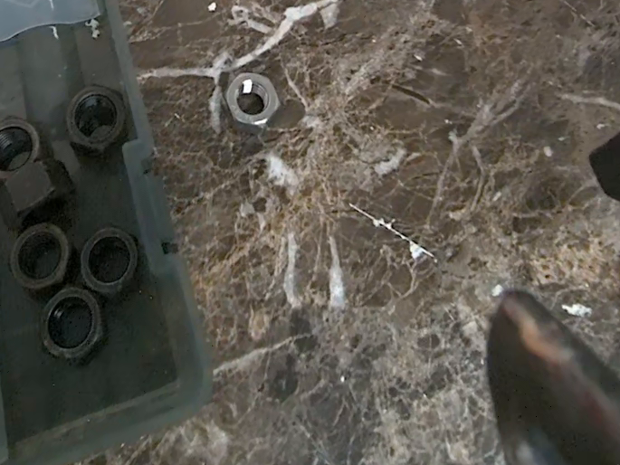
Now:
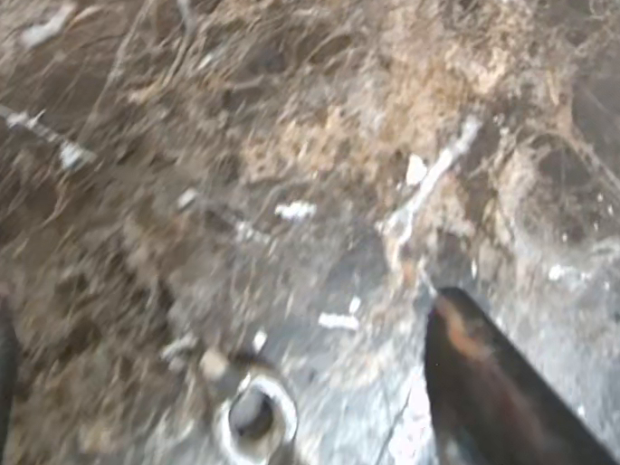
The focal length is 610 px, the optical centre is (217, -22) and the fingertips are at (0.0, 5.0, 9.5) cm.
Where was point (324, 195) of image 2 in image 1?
[596, 301]
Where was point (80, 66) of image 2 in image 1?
[414, 191]
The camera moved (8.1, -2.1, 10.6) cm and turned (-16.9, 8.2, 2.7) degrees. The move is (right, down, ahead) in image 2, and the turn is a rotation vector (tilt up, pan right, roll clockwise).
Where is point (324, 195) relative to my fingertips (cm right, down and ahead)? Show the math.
In image 1: (596, 301)
Lens distortion: small
Without the rotation = (596, 301) rotated by (16.9, -8.2, -2.7) degrees = (464, 70)
Disparity in x = 464 - 324 = 140 px
Pixels from centre = 464 - 217 = 247 px
Depth = (focal length · move right - pixels from centre · move ahead) / disparity = (610 · 8.1 - 247 · 10.6) / 140 = (4941 - 2618.2) / 140 = 2322.8 / 140 = 16.6 cm
Right of the camera ≈ 2.9 cm
Down from the camera ≈ 5.6 cm
From the fingertips = (right, down, depth) - fingertips = (2.9, 5.6, 16.6) - (0.0, 5.0, 9.5) = (2.9, 0.6, 7.1) cm
Between the fingers? no
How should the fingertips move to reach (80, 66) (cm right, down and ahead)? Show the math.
In image 1: (414, 191)
Lens distortion: small
Without the rotation = (414, 191) rotated by (16.9, -8.2, -2.7) degrees = (318, -8)
Disparity in x = 318 - 80 = 238 px
Pixels from centre = 318 - 217 = 101 px
Depth = (focal length · move right - pixels from centre · move ahead) / disparity = (610 · 8.1 - 101 · 10.6) / 238 = (4941 - 1070.6) / 238 = 3870.4 / 238 = 16.3 cm
Right of the camera ≈ -3.7 cm
Down from the camera ≈ 2.2 cm
From the fingertips = (right, down, depth) - fingertips = (-3.7, 2.2, 16.3) - (0.0, 5.0, 9.5) = (-3.7, -2.8, 6.8) cm
Between the fingers? no
